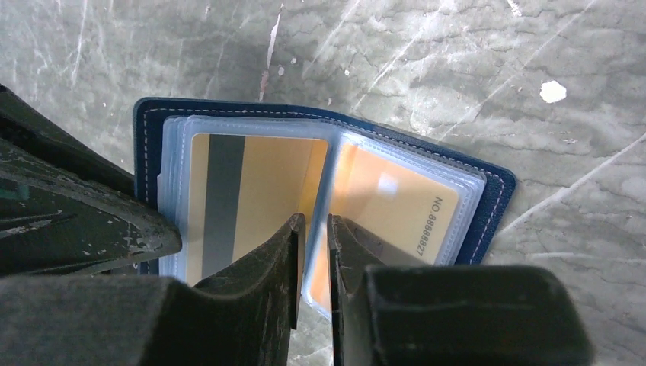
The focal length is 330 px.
(1) Please tell me the depth of the point at [498, 46] as seen from the camera.
Solution: Approximately 11 centimetres.
(2) If you measured straight from the point at [225, 51] to the point at [428, 248] with a ruler, what would you get?
Solution: Estimated: 14 centimetres.
(3) Can you tell if the point at [225, 51] is closer to the camera than the point at [499, 167]?
Solution: no
(4) i need the depth for the point at [428, 248]
Solution: The camera is 12 centimetres from the point at [428, 248].
(5) Estimate the camera's range to the point at [148, 136].
Solution: That's 11 centimetres.
(6) If I'm looking through this camera, how far away is the point at [144, 126]?
Solution: I'd estimate 11 centimetres.
(7) Please tell me the depth of the point at [541, 113] as seen from the camera.
Solution: Approximately 11 centimetres.
